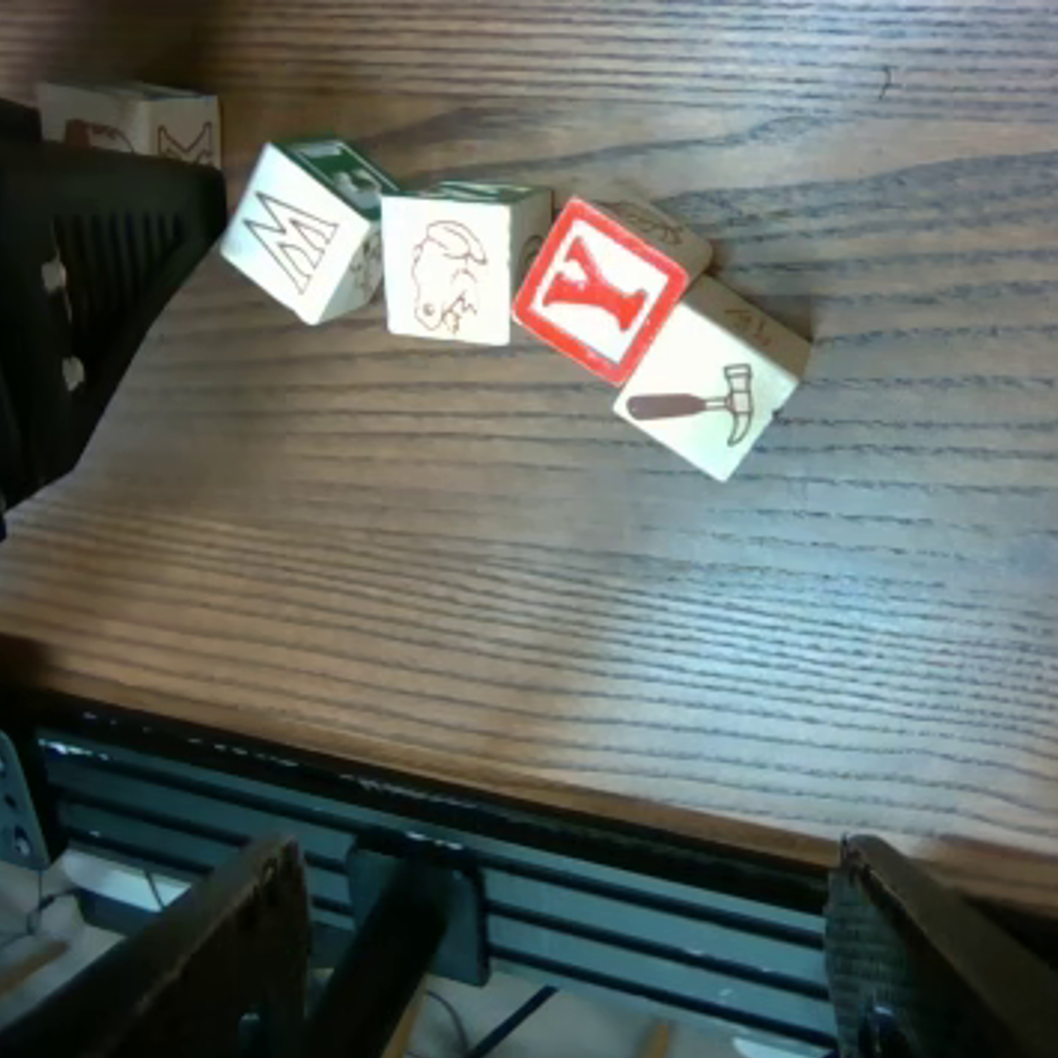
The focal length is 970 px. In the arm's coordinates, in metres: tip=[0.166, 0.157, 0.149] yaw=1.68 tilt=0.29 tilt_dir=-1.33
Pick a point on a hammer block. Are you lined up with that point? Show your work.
Hammer block: pixel (713, 382)
Where the gripper would land: (740, 433)
Offset right in the image: about -0.007 m
Offset up in the image: about 0.011 m
Image right, in the arm's axes = (cos(yaw), sin(yaw)) = (cos(1.68), sin(1.68)) = (-0.109, 0.994)
Image up, in the arm's axes = (-sin(yaw), cos(yaw)) = (-0.994, -0.109)
Move = offset right * image right + offset up * image up = -0.007 * (-0.109, 0.994) + 0.011 * (-0.994, -0.109) = (-0.010, -0.008) m
Goal = tip + move = (0.166, 0.157) + (-0.010, -0.008) = (0.156, 0.149) m
Distance to move = sqrt((-0.010)^2 + (-0.008)^2) = 0.013 m
Lined up (within 0.02 m)? 0.013 < 0.02, so yes
